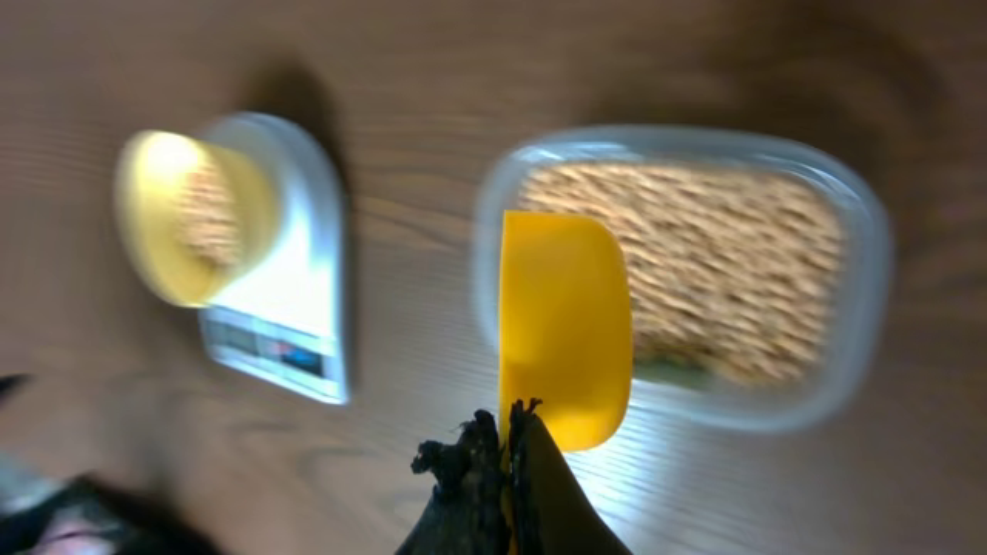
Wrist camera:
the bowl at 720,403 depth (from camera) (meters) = 0.21
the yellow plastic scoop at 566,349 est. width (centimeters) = 3
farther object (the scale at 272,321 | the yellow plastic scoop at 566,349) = scale
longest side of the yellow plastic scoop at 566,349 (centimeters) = 6
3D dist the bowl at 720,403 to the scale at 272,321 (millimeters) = 339
